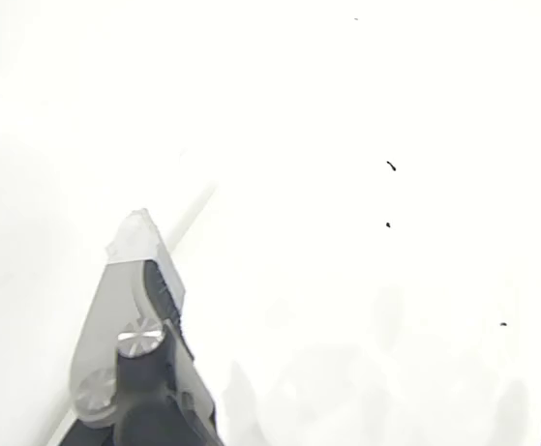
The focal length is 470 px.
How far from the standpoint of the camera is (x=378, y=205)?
273 millimetres

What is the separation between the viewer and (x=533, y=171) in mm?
276

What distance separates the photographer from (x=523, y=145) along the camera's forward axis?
28.7 cm

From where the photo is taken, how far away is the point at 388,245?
259mm
